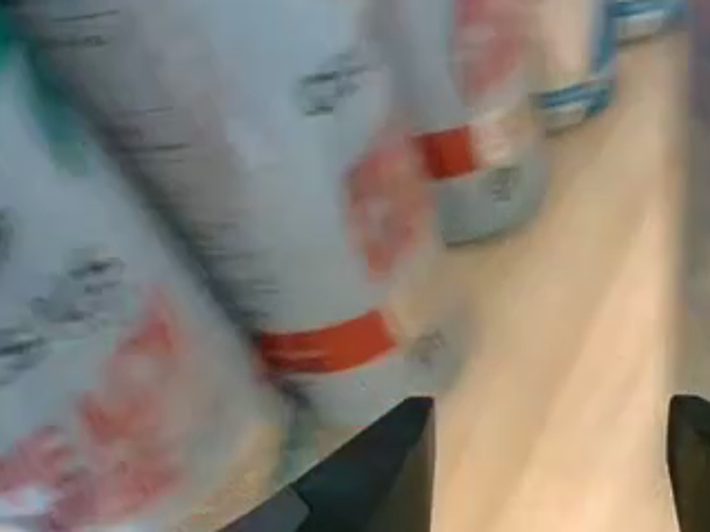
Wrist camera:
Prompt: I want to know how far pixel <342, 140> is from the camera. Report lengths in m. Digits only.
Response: 0.129

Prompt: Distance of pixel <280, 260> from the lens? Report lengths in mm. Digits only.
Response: 139

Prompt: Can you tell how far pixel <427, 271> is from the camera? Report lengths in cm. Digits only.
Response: 16.4

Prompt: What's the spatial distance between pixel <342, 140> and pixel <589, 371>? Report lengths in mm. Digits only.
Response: 96

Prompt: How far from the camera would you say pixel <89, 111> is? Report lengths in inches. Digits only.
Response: 4.6

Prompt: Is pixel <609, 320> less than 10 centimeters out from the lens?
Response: no

